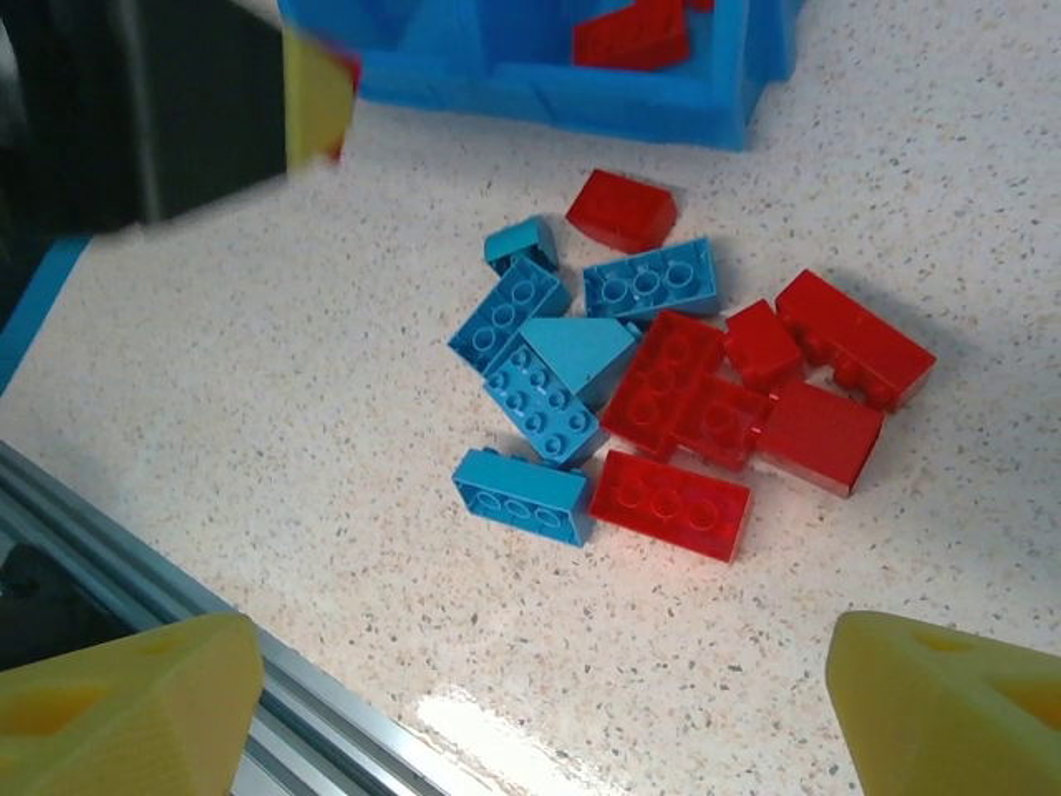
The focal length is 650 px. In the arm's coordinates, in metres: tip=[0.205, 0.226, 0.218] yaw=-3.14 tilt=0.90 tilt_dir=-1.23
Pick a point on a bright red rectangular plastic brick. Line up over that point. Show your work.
Bright red rectangular plastic brick: pixel (627, 214)
Spot straight below the gripper: (735, 652)
Offset right in the image ≈ -0.026 m
Offset up in the image ≈ 0.209 m
Image right, in the arm's axes = (cos(yaw), sin(yaw)) = (cos(-3.14), sin(-3.14)) = (-1.000, -0.002)
Image up, in the arm's axes = (-sin(yaw), cos(yaw)) = (0.002, -1.000)
Move = offset right × image right + offset up × image up = -0.026 × (-1.000, -0.002) + 0.209 × (0.002, -1.000) = (0.026, -0.209) m
Target = tip + move = (0.205, 0.226) + (0.026, -0.209) = (0.231, 0.017) m
Distance to move = √(0.026² + (-0.209)²) = 0.211 m
Lined up before moving (within 0.02 m)? 0.211 ≥ 0.02, so no
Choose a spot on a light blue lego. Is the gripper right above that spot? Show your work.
Light blue lego: pixel (536, 498)
Spot straight below the gripper: (735, 652)
Offset right in the image ≈ -0.074 m
Offset up in the image ≈ 0.065 m
Image right, in the arm's axes = (cos(yaw), sin(yaw)) = (cos(-3.14), sin(-3.14)) = (-1.000, -0.002)
Image up, in the arm's axes = (-sin(yaw), cos(yaw)) = (0.002, -1.000)
Move = offset right × image right + offset up × image up = -0.074 × (-1.000, -0.002) + 0.065 × (0.002, -1.000) = (0.074, -0.065) m
Target = tip + move = (0.205, 0.226) + (0.074, -0.065) = (0.279, 0.161) m
Distance to move = √(0.074² + (-0.065)²) = 0.098 m
Lined up (within 0.02 m)? 0.098 ≥ 0.02, so no
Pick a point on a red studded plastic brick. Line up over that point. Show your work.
Red studded plastic brick: pixel (687, 509)
Spot straight below the gripper: (735, 652)
Offset right in the image ≈ -0.010 m
Offset up in the image ≈ 0.057 m
Image right, in the arm's axes = (cos(yaw), sin(yaw)) = (cos(-3.14), sin(-3.14)) = (-1.000, -0.002)
Image up, in the arm's axes = (-sin(yaw), cos(yaw)) = (0.002, -1.000)
Move = offset right × image right + offset up × image up = -0.010 × (-1.000, -0.002) + 0.057 × (0.002, -1.000) = (0.010, -0.057) m
Target = tip + move = (0.205, 0.226) + (0.010, -0.057) = (0.215, 0.169) m
Distance to move = √(0.010² + (-0.057)²) = 0.058 m
Lined up before moving (within 0.02 m)? 0.058 ≥ 0.02, so no
